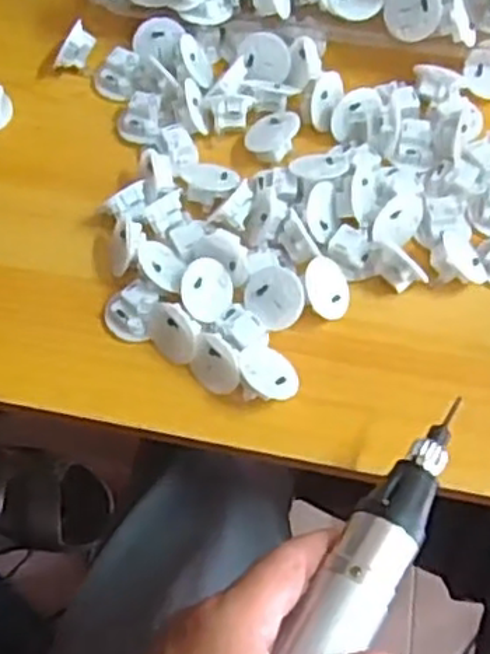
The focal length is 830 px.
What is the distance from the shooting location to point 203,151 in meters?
0.491

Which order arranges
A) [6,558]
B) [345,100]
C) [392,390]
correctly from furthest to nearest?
1. [6,558]
2. [345,100]
3. [392,390]

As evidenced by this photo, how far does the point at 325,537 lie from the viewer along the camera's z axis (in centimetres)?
35.7

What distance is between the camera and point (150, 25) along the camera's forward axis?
49.6cm

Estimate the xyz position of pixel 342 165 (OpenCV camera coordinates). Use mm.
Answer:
(53, -89, 470)

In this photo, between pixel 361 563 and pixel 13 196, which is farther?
pixel 13 196

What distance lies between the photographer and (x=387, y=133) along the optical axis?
18.68 inches

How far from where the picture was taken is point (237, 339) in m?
0.429

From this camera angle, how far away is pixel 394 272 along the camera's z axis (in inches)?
17.55

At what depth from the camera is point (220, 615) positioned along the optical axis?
0.996 ft

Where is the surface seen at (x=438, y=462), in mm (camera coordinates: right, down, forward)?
(85, 60, 369)

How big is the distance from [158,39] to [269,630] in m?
0.347

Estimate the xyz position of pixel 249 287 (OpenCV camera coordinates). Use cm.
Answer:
(0.2, -2.0, 44.2)

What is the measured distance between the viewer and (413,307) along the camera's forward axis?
45.6cm

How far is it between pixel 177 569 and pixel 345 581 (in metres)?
0.161

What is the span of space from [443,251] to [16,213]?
0.238 metres

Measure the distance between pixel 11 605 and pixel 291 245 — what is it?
0.564m

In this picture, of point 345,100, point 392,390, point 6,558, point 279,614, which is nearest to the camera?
point 279,614

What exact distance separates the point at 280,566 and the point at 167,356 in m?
0.145

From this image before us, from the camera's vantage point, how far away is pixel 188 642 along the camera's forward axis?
30.0 centimetres

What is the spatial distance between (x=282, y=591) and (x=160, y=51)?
32.8 centimetres

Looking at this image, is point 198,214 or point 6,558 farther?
point 6,558

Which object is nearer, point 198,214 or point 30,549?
point 198,214
